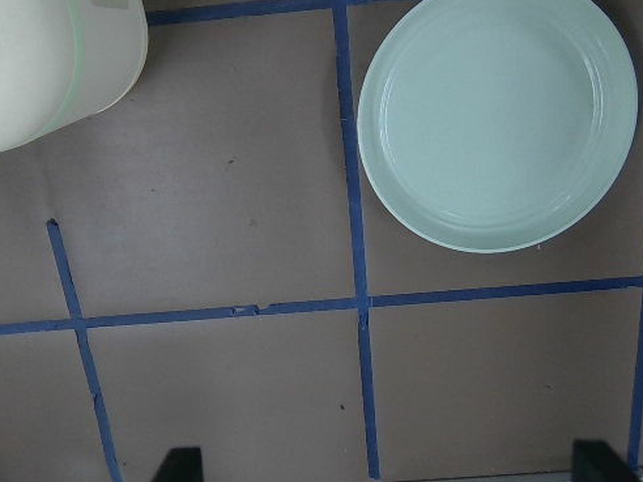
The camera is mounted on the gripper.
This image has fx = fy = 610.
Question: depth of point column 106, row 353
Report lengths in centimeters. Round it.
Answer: 54 centimetres

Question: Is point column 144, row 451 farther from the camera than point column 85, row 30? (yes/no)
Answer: yes

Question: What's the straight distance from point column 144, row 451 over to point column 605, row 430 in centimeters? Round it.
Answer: 43 centimetres

